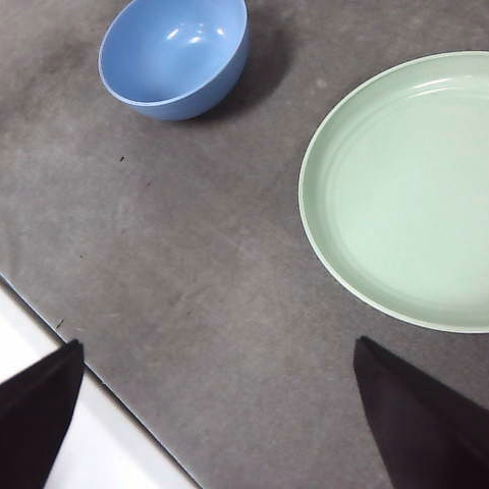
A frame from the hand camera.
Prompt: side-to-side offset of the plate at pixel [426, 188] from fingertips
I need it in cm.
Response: 14.5 cm to the right

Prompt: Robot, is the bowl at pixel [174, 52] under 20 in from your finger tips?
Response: yep

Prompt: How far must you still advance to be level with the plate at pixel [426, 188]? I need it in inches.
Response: approx. 8.3 in

